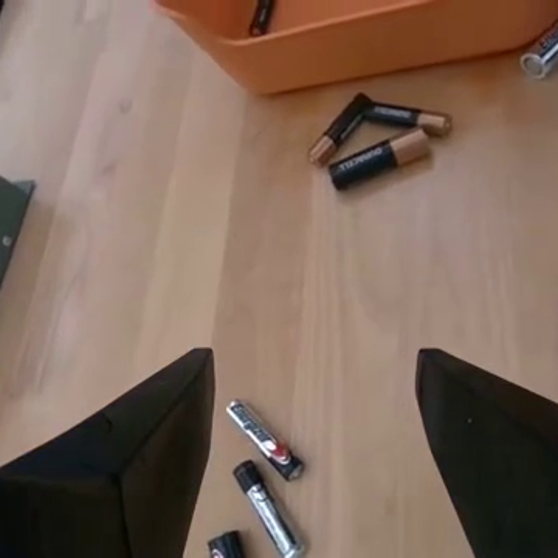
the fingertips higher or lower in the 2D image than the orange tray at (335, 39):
lower
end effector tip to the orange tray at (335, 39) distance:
185 mm
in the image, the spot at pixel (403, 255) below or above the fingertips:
above
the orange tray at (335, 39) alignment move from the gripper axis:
right by 15 mm, up by 84 mm
